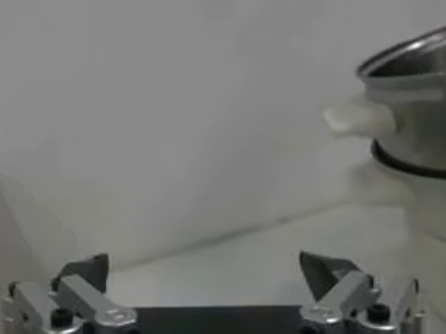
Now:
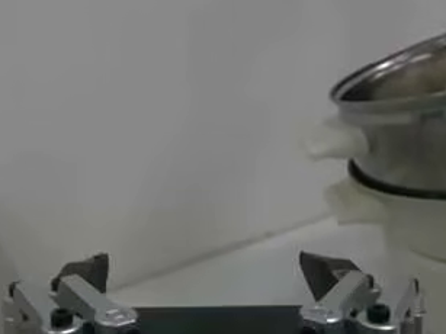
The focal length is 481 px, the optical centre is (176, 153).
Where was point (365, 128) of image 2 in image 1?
[392, 105]
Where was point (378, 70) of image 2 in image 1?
[410, 49]
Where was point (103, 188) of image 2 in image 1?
[118, 165]
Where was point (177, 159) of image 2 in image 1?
[194, 138]
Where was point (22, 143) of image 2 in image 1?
[38, 116]
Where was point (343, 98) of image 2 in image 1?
[371, 74]
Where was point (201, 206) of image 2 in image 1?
[216, 188]
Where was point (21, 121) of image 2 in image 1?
[37, 94]
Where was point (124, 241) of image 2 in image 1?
[137, 220]
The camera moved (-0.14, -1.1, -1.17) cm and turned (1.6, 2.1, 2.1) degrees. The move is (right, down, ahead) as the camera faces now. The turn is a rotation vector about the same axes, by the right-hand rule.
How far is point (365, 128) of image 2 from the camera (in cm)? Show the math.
In image 1: (392, 105)
Lens distortion: small
Without the rotation = (392, 105) rotated by (-1.6, -2.1, -2.1) degrees = (369, 112)
Shift in y = 112 − 128 = -16 px
Pixels from centre = 112 − 153 = -41 px
Depth = (focal length × move down − pixels from centre × move ahead) ÷ shift = (481 × (-1.1) − (-41) × (-1.17)) ÷ (-16) = (-529.1 − 47.97) ÷ (-16) = -577.07 ÷ (-16) = 36.1 cm
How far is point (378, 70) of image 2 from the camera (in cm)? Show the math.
In image 1: (410, 49)
Lens distortion: small
Without the rotation = (410, 49) rotated by (-1.6, -2.1, -2.1) degrees = (384, 57)
Shift in y = 57 − 70 = -13 px
Pixels from centre = 57 − 153 = -96 px
Depth = (focal length × move down − pixels from centre × move ahead) ÷ shift = (481 × (-1.1) − (-96) × (-1.17)) ÷ (-13) = (-529.1 − 112.32) ÷ (-13) = -641.42 ÷ (-13) = 49.3 cm
